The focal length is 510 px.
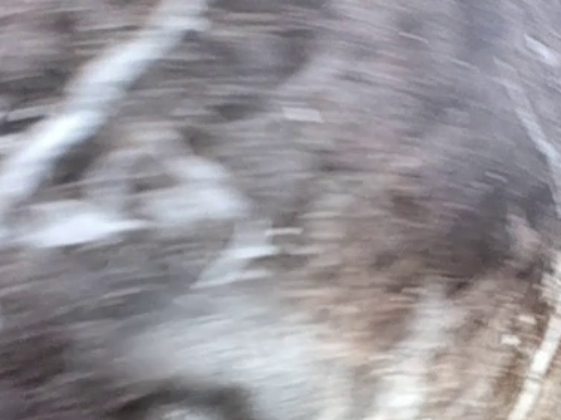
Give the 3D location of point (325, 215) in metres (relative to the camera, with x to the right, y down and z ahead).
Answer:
(0.011, 0.001, 0.124)

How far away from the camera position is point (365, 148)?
0.433ft

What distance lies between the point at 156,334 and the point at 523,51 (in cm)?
16.8

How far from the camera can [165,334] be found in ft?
0.334

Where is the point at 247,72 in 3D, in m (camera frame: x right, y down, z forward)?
(-0.007, -0.032, 0.116)

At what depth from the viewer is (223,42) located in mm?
114

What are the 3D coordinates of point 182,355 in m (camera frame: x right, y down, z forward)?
(-0.020, 0.031, 0.103)

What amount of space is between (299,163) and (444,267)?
0.185 ft

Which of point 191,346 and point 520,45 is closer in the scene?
point 191,346

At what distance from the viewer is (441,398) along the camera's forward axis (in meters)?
0.142

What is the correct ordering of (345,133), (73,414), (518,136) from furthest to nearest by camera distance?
(518,136)
(345,133)
(73,414)

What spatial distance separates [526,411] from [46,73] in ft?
0.611

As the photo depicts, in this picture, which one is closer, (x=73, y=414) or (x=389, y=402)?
(x=73, y=414)

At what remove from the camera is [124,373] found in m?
0.097

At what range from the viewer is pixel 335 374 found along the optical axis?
123 millimetres

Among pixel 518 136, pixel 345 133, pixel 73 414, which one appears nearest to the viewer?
pixel 73 414

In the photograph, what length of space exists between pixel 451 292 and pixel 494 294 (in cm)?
2.2

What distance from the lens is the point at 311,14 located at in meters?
0.127

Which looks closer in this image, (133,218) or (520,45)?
(133,218)

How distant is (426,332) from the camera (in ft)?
0.457

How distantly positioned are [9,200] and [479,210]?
0.436 feet

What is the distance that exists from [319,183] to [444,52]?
0.222 feet

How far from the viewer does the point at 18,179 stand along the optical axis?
89mm
